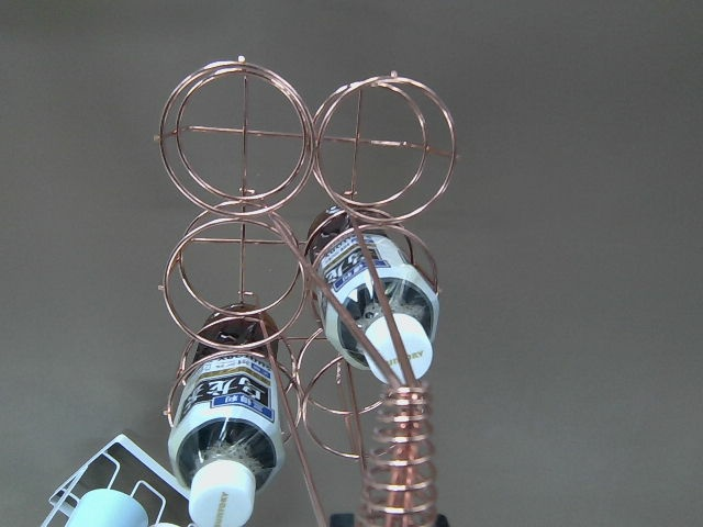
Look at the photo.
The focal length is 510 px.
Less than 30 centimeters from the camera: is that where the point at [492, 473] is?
No

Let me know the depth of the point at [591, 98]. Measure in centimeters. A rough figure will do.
Approximately 51 centimeters

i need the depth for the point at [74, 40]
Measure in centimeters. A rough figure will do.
Approximately 48 centimeters

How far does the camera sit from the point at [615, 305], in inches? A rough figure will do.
Approximately 23 inches

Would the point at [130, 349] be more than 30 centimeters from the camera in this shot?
Yes

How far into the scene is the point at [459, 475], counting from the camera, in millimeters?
Approximately 631 millimeters

